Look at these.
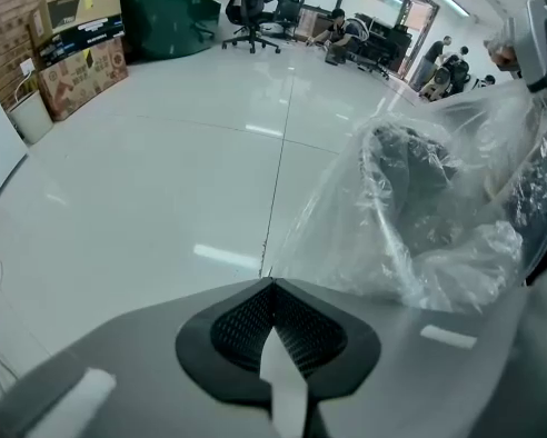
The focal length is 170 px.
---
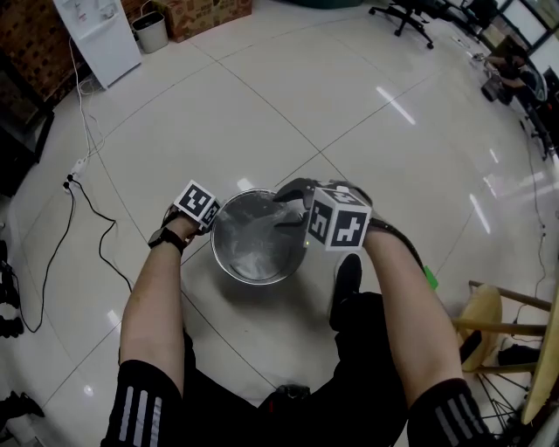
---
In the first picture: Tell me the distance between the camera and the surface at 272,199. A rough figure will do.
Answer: 43 centimeters
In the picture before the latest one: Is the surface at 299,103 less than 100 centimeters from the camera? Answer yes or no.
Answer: yes
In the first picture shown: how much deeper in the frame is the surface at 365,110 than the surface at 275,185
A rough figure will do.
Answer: 46 centimeters
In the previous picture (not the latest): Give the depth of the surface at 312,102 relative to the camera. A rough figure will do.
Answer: 79 centimeters
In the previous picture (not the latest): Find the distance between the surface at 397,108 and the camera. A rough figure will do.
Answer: 122 centimeters
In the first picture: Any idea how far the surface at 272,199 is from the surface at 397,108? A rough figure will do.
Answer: 177 centimeters
